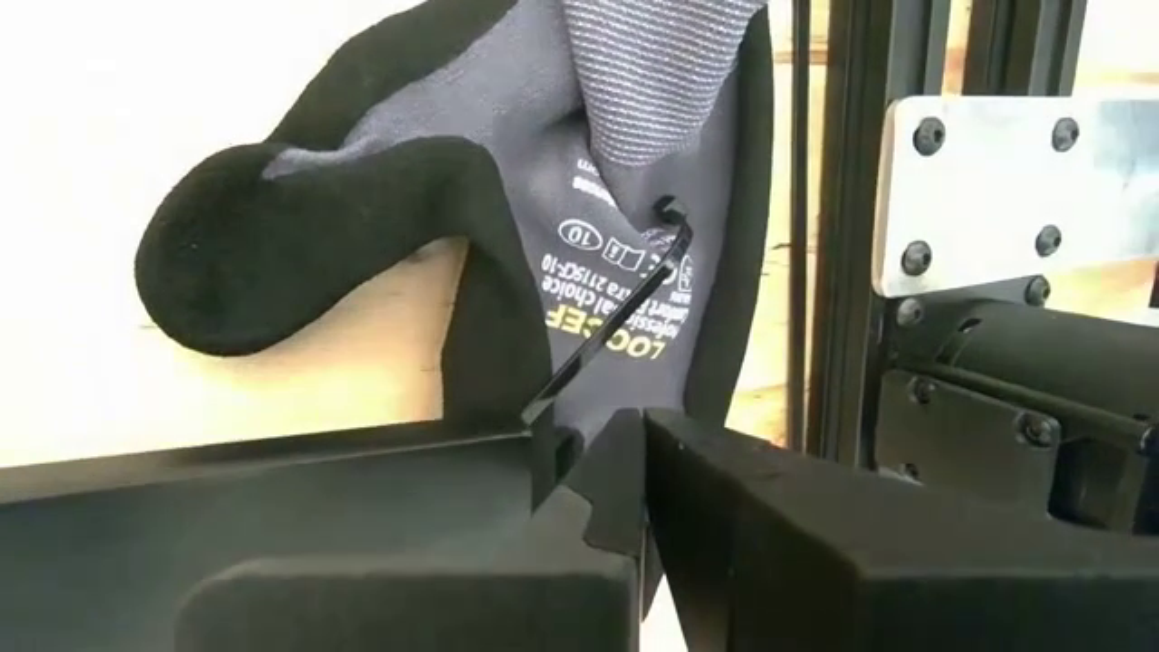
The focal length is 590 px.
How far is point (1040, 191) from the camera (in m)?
0.168
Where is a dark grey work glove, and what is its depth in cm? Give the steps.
Pixel: (500, 124)
Edges: (154, 217), (766, 217)
Apparent span = 766 − 154 = 612 px
True span ≈ 13.0 cm
Distance = focal length × true span ÷ apparent span = 590 × 13.0 ÷ 612 = 12.5 cm
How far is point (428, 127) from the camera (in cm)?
10.9
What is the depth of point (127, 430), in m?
0.115
